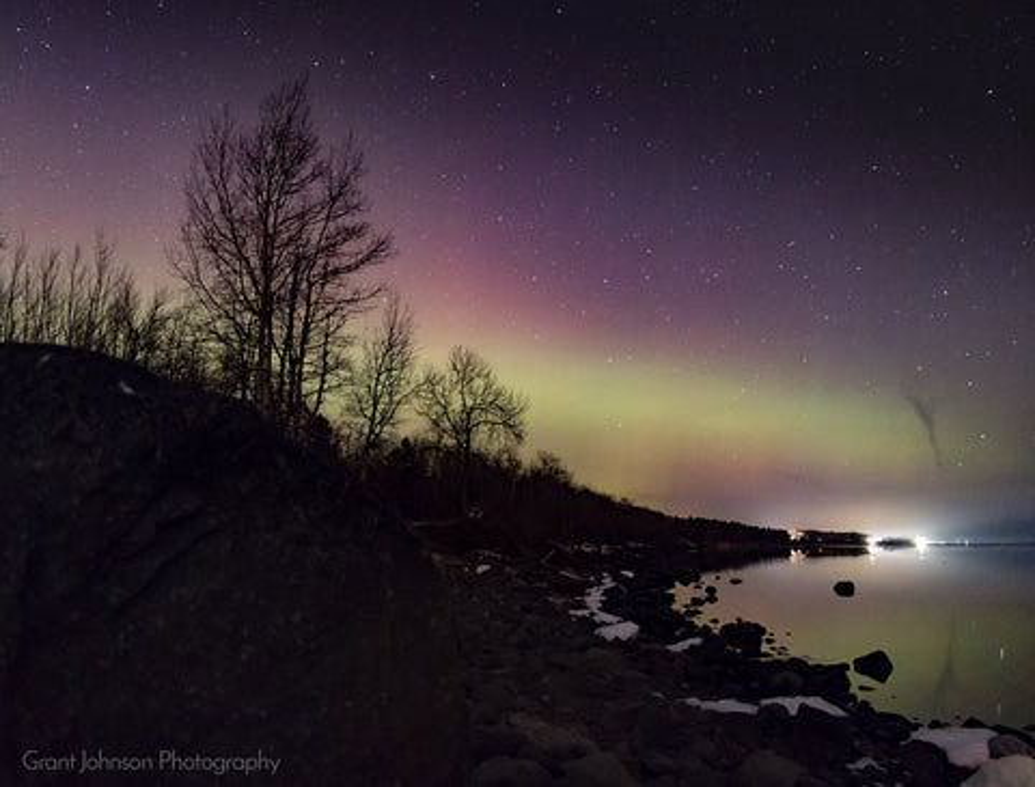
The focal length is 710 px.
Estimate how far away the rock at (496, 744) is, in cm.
495.7
